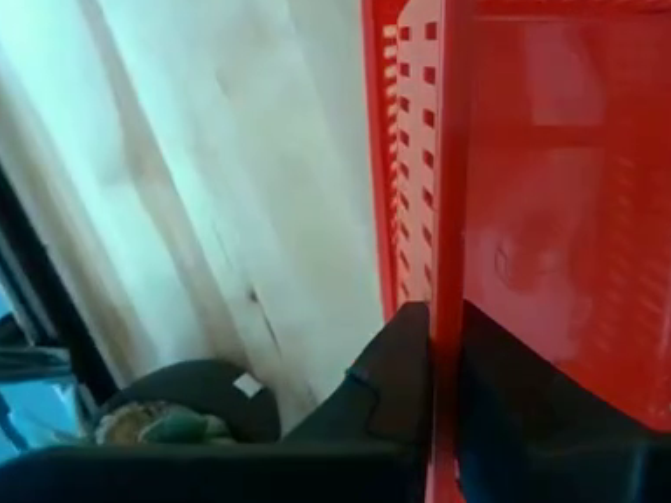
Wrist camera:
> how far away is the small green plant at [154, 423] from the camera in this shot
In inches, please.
about 11.7 inches
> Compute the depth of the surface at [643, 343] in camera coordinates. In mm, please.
about 207 millimetres
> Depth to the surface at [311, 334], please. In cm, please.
about 31.4 centimetres
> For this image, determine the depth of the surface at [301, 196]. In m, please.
about 0.283 metres
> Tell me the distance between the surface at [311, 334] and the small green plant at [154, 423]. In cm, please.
about 9.0 centimetres
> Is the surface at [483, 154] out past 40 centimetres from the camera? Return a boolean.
false
